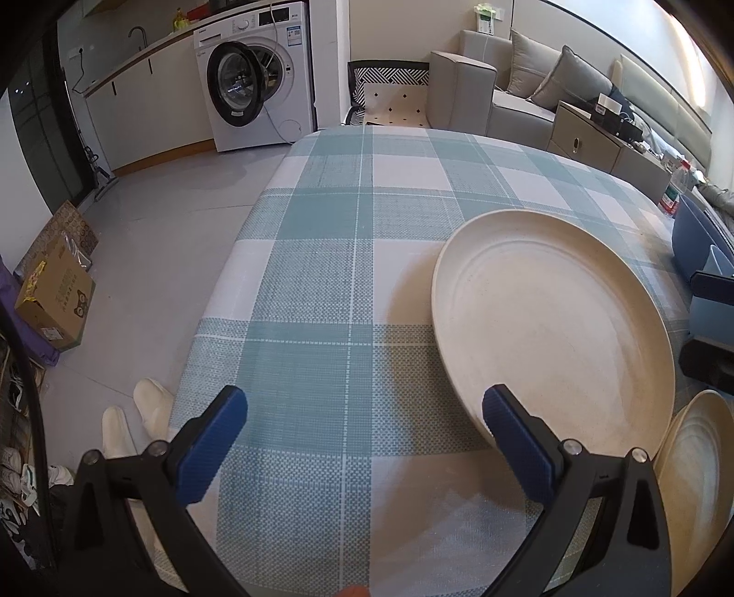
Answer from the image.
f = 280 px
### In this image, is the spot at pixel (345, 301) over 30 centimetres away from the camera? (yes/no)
No.

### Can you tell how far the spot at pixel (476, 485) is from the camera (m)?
0.104

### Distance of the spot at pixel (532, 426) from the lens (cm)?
7.2

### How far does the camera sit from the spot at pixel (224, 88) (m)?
1.132

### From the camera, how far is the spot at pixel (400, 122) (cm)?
169.6

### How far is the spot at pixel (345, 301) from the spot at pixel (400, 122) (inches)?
79.6

